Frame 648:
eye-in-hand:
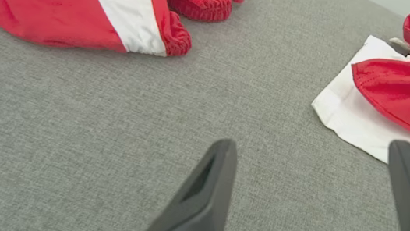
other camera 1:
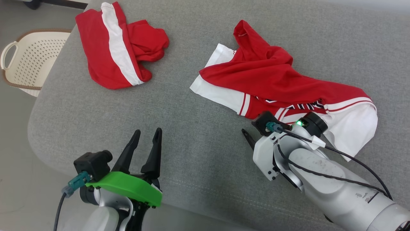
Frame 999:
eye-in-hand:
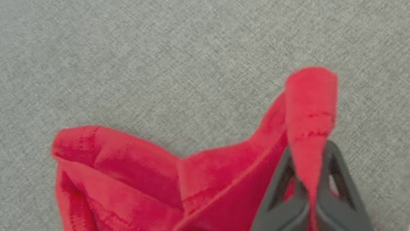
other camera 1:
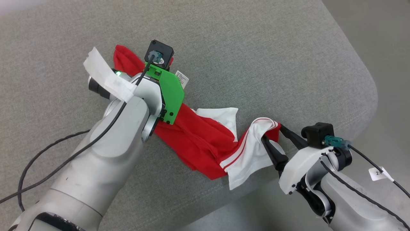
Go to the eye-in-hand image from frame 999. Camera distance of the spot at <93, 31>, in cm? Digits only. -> 22.0
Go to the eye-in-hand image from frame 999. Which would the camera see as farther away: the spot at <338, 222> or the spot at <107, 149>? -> spot at <107, 149>
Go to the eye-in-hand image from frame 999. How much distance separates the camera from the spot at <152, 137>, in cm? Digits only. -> 17.7
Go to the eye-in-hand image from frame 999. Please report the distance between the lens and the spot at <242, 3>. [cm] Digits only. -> 19.3
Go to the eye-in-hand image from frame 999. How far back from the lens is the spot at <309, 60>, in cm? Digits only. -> 16.6
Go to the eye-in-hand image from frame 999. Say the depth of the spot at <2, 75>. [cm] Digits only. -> 23.1
